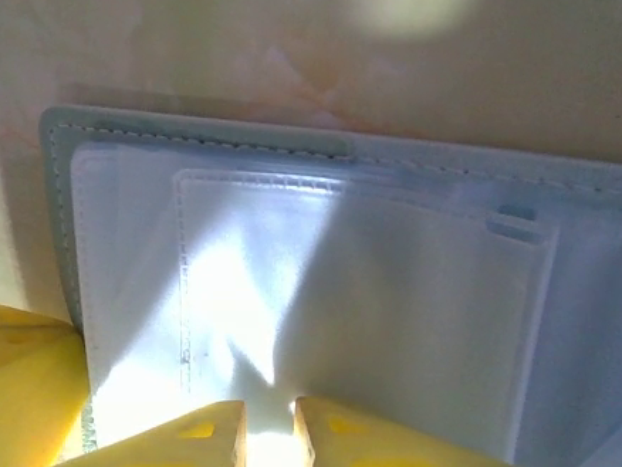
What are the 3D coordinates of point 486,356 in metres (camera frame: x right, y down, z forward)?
(0.024, 0.017, 0.080)

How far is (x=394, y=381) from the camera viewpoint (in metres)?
0.088

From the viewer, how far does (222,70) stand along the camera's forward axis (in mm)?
84

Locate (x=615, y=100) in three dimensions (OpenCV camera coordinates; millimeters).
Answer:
(35, -16, 67)

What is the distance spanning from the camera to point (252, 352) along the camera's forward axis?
0.097 metres

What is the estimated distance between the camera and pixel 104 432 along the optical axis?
120 millimetres

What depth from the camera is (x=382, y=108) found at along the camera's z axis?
0.077 meters

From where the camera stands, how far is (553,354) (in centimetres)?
7.7

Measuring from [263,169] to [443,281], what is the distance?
0.031 m

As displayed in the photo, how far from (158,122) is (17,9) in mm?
36

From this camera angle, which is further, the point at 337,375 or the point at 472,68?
the point at 337,375

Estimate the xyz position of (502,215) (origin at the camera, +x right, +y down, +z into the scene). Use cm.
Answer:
(2.5, -0.2, 7.4)

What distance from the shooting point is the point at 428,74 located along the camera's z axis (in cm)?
7.3

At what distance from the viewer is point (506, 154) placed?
0.073 m

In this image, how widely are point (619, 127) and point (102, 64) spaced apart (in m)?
0.078

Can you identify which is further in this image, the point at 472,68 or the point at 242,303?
the point at 242,303

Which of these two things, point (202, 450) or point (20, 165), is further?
point (20, 165)

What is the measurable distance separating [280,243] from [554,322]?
0.040 metres

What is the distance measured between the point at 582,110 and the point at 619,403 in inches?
1.52

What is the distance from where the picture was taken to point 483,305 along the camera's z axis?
7.8 centimetres

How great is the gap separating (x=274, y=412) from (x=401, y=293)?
0.115ft
